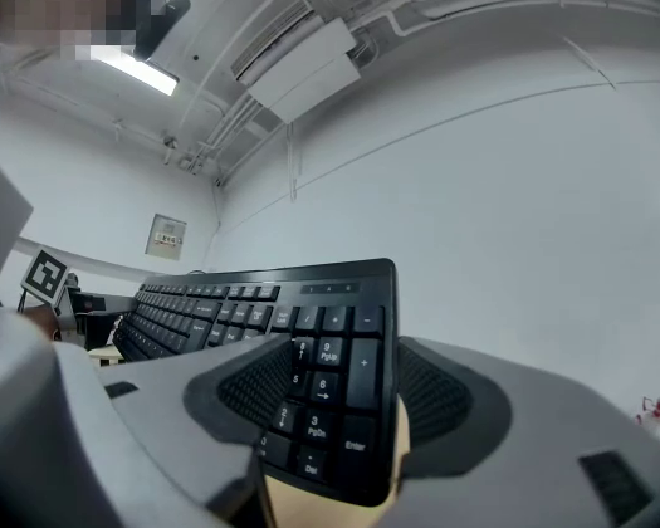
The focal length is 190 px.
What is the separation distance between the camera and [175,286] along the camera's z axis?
0.167 meters

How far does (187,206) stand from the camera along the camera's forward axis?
2.191 meters

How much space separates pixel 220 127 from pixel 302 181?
1.261m

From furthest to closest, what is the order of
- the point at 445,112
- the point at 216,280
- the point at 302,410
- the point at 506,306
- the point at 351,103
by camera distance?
the point at 351,103 > the point at 445,112 > the point at 506,306 > the point at 216,280 > the point at 302,410

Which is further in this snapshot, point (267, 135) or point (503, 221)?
point (267, 135)

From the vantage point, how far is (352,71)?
39.69 inches

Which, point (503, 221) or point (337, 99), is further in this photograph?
point (337, 99)

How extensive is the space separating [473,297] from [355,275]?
82.6cm

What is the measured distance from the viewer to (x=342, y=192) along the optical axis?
121.0 centimetres

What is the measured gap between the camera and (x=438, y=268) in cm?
79.7

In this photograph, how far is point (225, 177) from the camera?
8.064ft

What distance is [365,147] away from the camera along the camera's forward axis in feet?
3.764

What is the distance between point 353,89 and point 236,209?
1.860 meters

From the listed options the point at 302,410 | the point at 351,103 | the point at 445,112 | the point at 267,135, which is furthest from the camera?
the point at 267,135

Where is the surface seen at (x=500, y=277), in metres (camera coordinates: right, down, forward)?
(0.706, 0.072, 0.624)

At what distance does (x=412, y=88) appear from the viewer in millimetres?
957

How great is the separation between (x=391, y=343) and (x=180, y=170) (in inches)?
125.54

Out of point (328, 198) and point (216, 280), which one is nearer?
point (216, 280)

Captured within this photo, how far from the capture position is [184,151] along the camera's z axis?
182.2cm

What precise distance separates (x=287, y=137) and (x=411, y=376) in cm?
217.8

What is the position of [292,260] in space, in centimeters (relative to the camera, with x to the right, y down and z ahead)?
(-28.1, -2.1, 140.9)

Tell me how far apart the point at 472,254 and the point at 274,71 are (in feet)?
5.809

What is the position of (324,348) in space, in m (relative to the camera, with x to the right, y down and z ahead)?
(-0.003, 0.049, 0.106)
